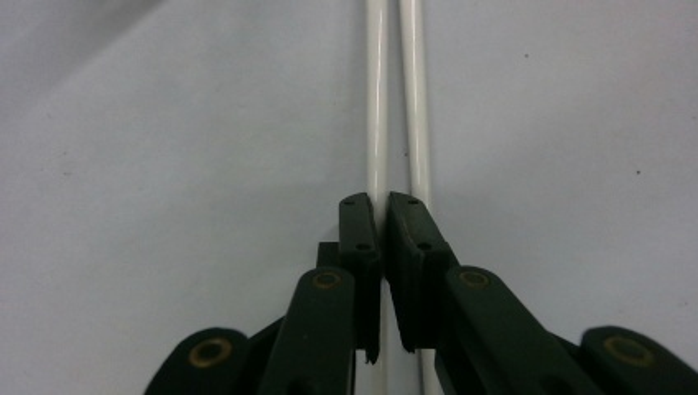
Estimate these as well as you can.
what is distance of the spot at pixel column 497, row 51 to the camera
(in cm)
11.9 cm
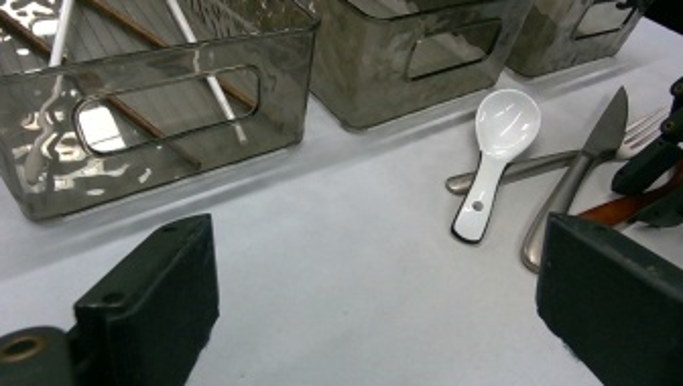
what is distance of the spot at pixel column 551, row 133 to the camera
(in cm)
32.4 cm
